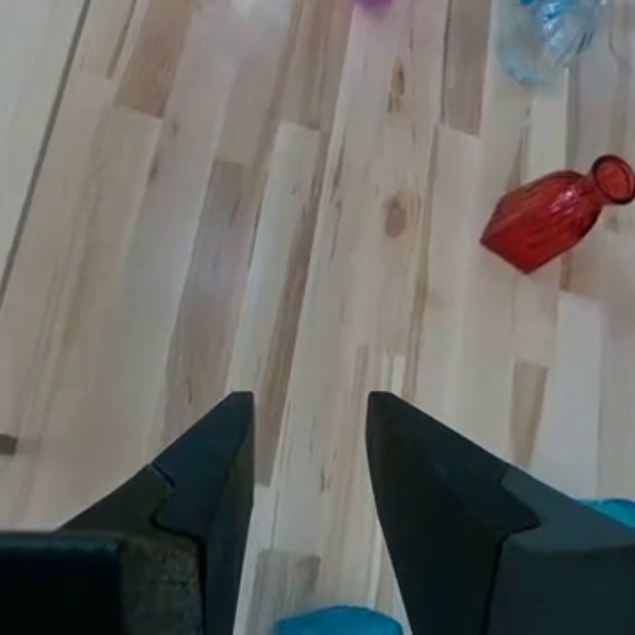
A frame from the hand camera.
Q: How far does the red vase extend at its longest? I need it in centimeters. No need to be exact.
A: 11
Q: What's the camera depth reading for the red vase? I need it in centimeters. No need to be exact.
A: 44
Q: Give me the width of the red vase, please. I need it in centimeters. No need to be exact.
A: 6
